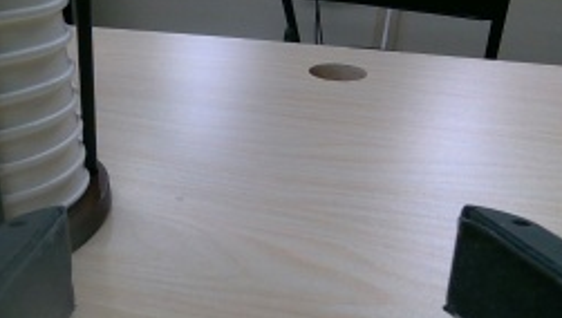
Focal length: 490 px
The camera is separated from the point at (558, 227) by 24.3 cm.
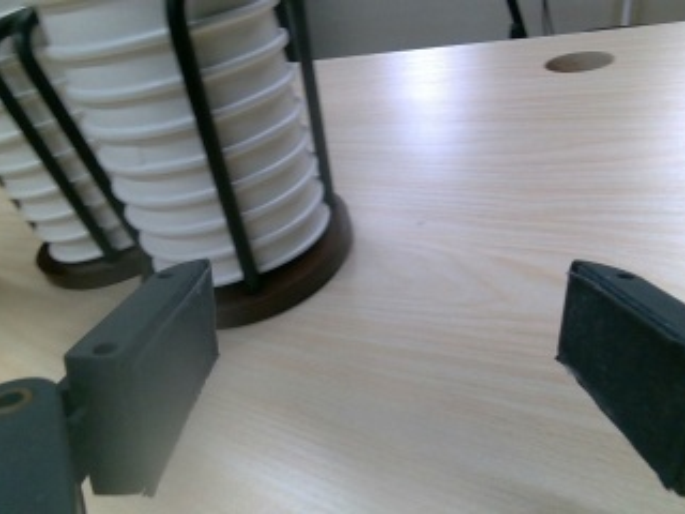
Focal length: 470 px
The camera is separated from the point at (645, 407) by 6.9 cm.
